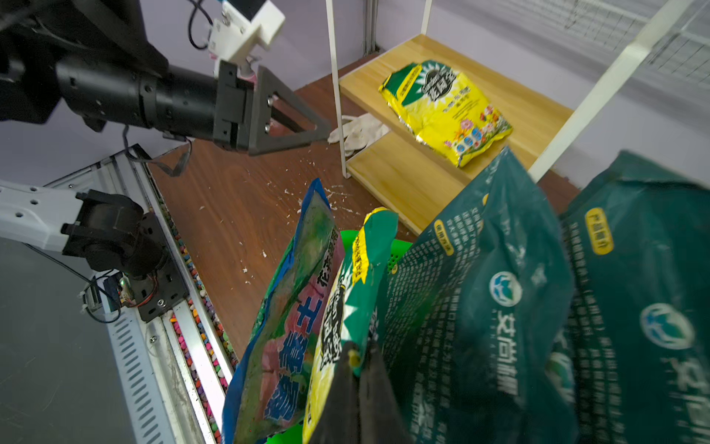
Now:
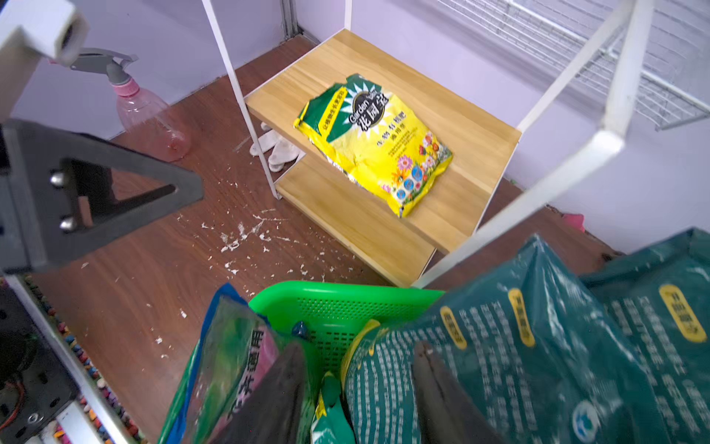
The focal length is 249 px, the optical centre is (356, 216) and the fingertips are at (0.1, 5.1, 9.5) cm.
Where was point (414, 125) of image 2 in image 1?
[477, 97]
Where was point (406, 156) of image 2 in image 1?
[468, 119]
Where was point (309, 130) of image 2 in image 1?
[389, 95]
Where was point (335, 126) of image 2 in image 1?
[409, 94]
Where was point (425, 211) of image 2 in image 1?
[478, 168]
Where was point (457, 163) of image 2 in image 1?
[515, 137]
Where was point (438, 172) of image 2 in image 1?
[496, 139]
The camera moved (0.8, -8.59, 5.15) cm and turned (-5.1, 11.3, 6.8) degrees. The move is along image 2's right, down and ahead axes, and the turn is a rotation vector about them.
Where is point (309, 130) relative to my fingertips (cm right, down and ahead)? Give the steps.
Match in image 1: (389, 95)
Lens distortion: small, but non-square pixels can throw off triangulation
Depth ≈ 23.4 cm
Right of the camera ≈ -4.4 cm
Down from the camera ≈ -7.5 cm
From the fingertips = (right, down, depth) − fingertips = (-4.4, -7.5, 23.4) − (0.1, 5.1, 9.5) = (-4.5, -12.6, 13.9) cm
If I closed now, would that point be between the fingertips? no
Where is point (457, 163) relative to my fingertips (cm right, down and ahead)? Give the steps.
Match in image 1: (515, 137)
Lens distortion: small
With the camera's turn undone = (515, 137) rotated by (5.1, -11.3, -6.8) degrees = (446, 106)
Shift in y = 106 − 163 = -57 px
Pixels from centre = 106 − 216 = -110 px
Depth = (focal length × move down − pixels from centre × move ahead) ÷ shift = (249 × (-8.59) − (-110) × 5.15) ÷ (-57) = (-2138.91 − (-566.5)) ÷ (-57) = -1572.41 ÷ (-57) = 27.6 cm
Right of the camera ≈ 11.1 cm
Down from the camera ≈ -5.4 cm
From the fingertips = (right, down, depth) − fingertips = (11.1, -5.4, 27.6) − (0.1, 5.1, 9.5) = (11.0, -10.5, 18.1) cm
If I closed now, would that point be between the fingertips? no
